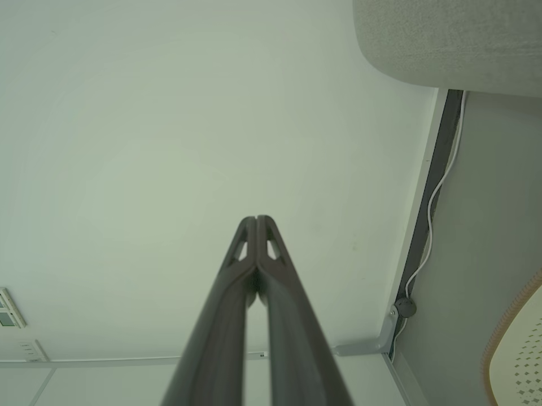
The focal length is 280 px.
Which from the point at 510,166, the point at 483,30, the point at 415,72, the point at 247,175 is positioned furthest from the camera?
the point at 247,175

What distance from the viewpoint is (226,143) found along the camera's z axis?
66.8cm

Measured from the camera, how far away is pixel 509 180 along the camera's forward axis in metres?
0.56

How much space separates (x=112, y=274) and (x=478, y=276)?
3.111 ft

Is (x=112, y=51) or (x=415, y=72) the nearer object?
(x=415, y=72)

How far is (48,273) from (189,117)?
64.8cm

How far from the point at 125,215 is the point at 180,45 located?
17.54 inches

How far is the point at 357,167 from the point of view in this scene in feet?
2.42

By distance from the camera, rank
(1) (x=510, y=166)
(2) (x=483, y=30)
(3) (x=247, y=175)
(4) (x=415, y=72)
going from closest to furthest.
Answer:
(2) (x=483, y=30) < (4) (x=415, y=72) < (1) (x=510, y=166) < (3) (x=247, y=175)

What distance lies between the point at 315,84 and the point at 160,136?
37.8 cm

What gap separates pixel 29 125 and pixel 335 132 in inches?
28.53

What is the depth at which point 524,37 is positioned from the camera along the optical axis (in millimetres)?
197

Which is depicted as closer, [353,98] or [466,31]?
[466,31]

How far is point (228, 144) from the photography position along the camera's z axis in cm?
67.0

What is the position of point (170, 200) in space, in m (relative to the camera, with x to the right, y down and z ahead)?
(-0.265, -0.007, 0.716)

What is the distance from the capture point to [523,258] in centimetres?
53.2

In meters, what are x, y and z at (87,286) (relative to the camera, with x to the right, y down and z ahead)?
(-0.563, 0.257, 0.811)

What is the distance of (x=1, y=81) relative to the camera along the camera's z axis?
21.50 inches

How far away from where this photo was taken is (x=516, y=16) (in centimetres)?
19.1

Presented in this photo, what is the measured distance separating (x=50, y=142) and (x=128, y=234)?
296 millimetres

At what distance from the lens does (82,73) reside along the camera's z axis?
563mm

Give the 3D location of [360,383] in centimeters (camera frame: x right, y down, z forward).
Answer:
(29.4, 59.7, 93.9)
